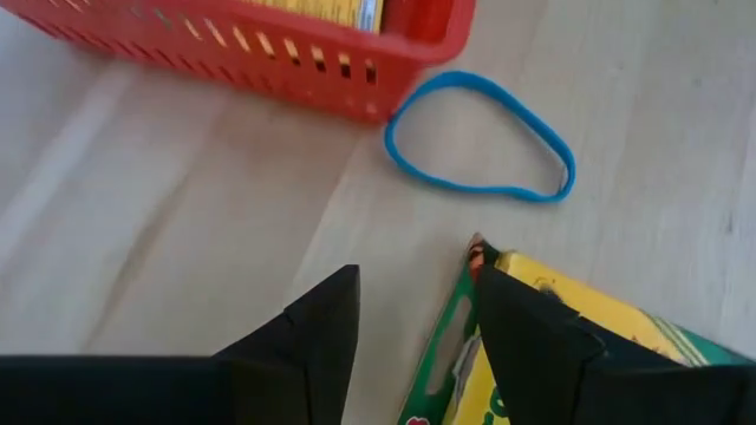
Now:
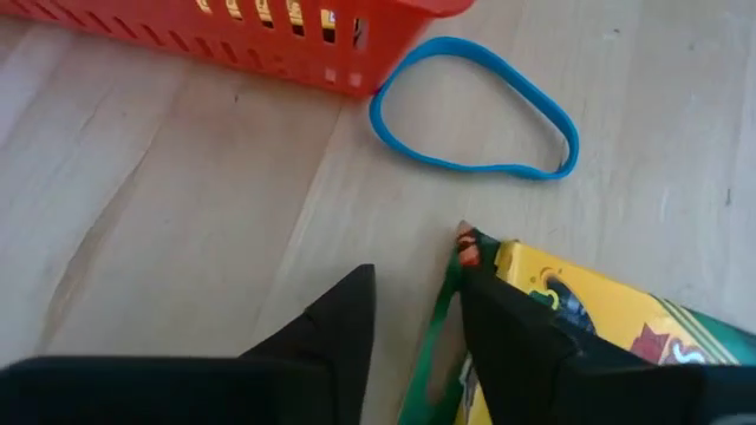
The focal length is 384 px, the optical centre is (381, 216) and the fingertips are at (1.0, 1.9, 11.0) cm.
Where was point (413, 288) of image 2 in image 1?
[418, 292]
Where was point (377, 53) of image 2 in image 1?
[389, 90]
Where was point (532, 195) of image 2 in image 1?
[531, 215]
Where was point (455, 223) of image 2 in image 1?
[466, 235]
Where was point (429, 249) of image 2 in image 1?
[435, 258]
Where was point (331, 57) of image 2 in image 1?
[349, 90]
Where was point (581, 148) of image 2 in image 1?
[579, 174]
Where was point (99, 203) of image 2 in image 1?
[152, 207]
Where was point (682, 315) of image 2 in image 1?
[671, 331]
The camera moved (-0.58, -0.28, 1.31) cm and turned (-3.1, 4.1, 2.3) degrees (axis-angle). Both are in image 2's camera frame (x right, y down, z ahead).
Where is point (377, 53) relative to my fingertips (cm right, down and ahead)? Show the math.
Same point in image 1: (389, 90)
Lens distortion: small
With the camera's turn undone = (389, 90) rotated by (3.1, -4.1, -2.3) degrees = (356, 67)
Shift in x = 356 − 377 = -21 px
Pixels from centre = 356 − 381 = -25 px
Depth = (focal length × move right − pixels from centre × move ahead) ÷ shift = (384 × (-0.58) − (-25) × 1.31) ÷ (-21) = (-222.72 − (-32.75)) ÷ (-21) = -189.97 ÷ (-21) = 9.0 cm
Right of the camera = (x − centre x) × depth ÷ focal length = (377 − 381) × 9.0 ÷ 384 = -0.1 cm
Down from the camera = (y − centre y) × depth ÷ focal length = (53 − 216) × 9.0 ÷ 384 = -3.8 cm
Offset = (right, down, depth) − fingertips = (-0.1, -3.8, 9.0) − (1.0, 1.9, 11.0) = (-1.1, -5.7, -2.0) cm
Between the fingers? no
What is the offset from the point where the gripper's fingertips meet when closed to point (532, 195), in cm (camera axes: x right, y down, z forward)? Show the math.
Same point in image 1: (531, 215)
Lens distortion: small
With the camera's turn undone = (531, 215) rotated by (3.1, -4.1, -2.3) degrees = (500, 189)
Shift in x = 500 − 532 = -32 px
Pixels from centre = 500 − 381 = 119 px
Depth = (focal length × move right − pixels from centre × move ahead) ÷ shift = (384 × (-0.58) − 119 × 1.31) ÷ (-32) = (-222.72 − 155.89) ÷ (-32) = -378.61 ÷ (-32) = 11.8 cm
Right of the camera = (x − centre x) × depth ÷ focal length = (532 − 381) × 11.8 ÷ 384 = 4.6 cm
Down from the camera = (y − centre y) × depth ÷ focal length = (195 − 216) × 11.8 ÷ 384 = -0.6 cm
Offset = (right, down, depth) − fingertips = (4.6, -0.6, 11.8) − (1.0, 1.9, 11.0) = (3.6, -2.5, 0.8) cm
Between the fingers? no
